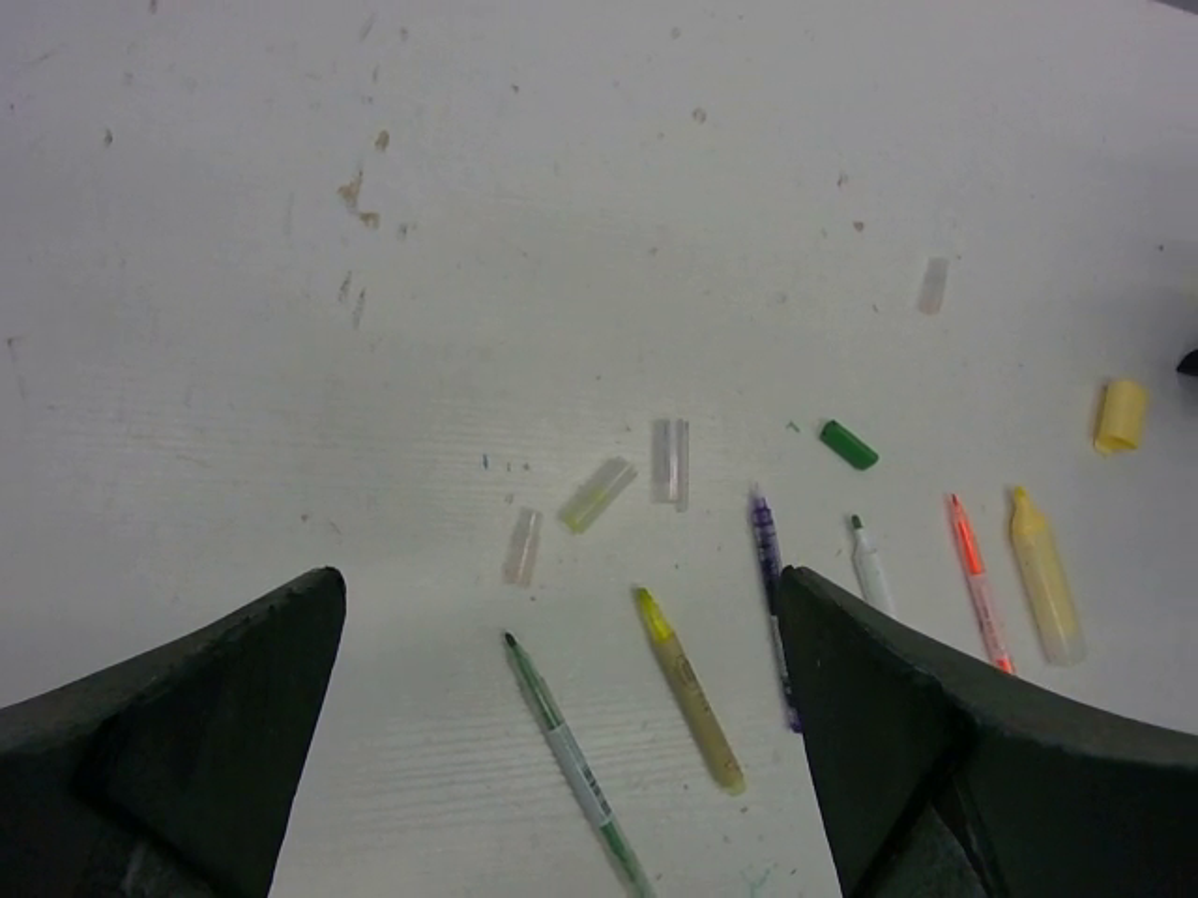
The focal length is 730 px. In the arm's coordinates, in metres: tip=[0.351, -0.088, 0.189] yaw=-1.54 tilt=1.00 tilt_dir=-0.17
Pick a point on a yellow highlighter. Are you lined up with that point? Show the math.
Yellow highlighter: pixel (680, 674)
Spot straight below the gripper: (464, 562)
Gap right in the image ≈ 0.098 m
Gap up in the image ≈ -0.051 m
Image right, in the arm's axes = (cos(yaw), sin(yaw)) = (cos(-1.54), sin(-1.54)) = (0.031, -1.000)
Image up, in the arm's axes = (-sin(yaw), cos(yaw)) = (1.000, 0.031)
Move = gap right × image right + gap up × image up = 0.098 × (0.031, -1.000) + (-0.051) × (1.000, 0.031) = (-0.048, -0.100) m
Goal = tip + move = (0.351, -0.088) + (-0.048, -0.100) = (0.303, -0.188) m
Distance to move = √((-0.048)² + (-0.100)²) = 0.111 m
Lined up (within 0.02 m)? 0.111 ≥ 0.02, so no
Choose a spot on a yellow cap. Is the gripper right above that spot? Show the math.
Yellow cap: pixel (1125, 403)
Spot straight below the gripper: (464, 562)
Gap right in the image ≈ 0.391 m
Gap up in the image ≈ 0.094 m
Image right, in the arm's axes = (cos(yaw), sin(yaw)) = (cos(-1.54), sin(-1.54)) = (0.031, -1.000)
Image up, in the arm's axes = (-sin(yaw), cos(yaw)) = (1.000, 0.031)
Move = gap right × image right + gap up × image up = 0.391 × (0.031, -1.000) + 0.094 × (1.000, 0.031) = (0.106, -0.388) m
Goal = tip + move = (0.351, -0.088) + (0.106, -0.388) = (0.457, -0.476) m
Distance to move = √(0.106² + (-0.388)²) = 0.402 m
Lined up (within 0.02 m)? 0.402 ≥ 0.02, so no
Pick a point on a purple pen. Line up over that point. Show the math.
Purple pen: pixel (759, 509)
Spot straight below the gripper: (464, 562)
Gap right in the image ≈ 0.142 m
Gap up in the image ≈ 0.026 m
Image right, in the arm's axes = (cos(yaw), sin(yaw)) = (cos(-1.54), sin(-1.54)) = (0.031, -1.000)
Image up, in the arm's axes = (-sin(yaw), cos(yaw)) = (1.000, 0.031)
Move = gap right × image right + gap up × image up = 0.142 × (0.031, -1.000) + 0.026 × (1.000, 0.031) = (0.030, -0.141) m
Goal = tip + move = (0.351, -0.088) + (0.030, -0.141) = (0.381, -0.229) m
Distance to move = √(0.030² + (-0.141)²) = 0.144 m
Lined up to begin with (within 0.02 m)? 0.144 ≥ 0.02, so no
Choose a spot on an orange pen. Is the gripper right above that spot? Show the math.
Orange pen: pixel (966, 543)
Spot straight below the gripper: (464, 562)
Gap right in the image ≈ 0.271 m
Gap up in the image ≈ 0.010 m
Image right, in the arm's axes = (cos(yaw), sin(yaw)) = (cos(-1.54), sin(-1.54)) = (0.031, -1.000)
Image up, in the arm's axes = (-sin(yaw), cos(yaw)) = (1.000, 0.031)
Move = gap right × image right + gap up × image up = 0.271 × (0.031, -1.000) + 0.010 × (1.000, 0.031) = (0.018, -0.271) m
Goal = tip + move = (0.351, -0.088) + (0.018, -0.271) = (0.369, -0.359) m
Distance to move = √(0.018² + (-0.271)²) = 0.272 m
Lined up (within 0.02 m)? 0.272 ≥ 0.02, so no
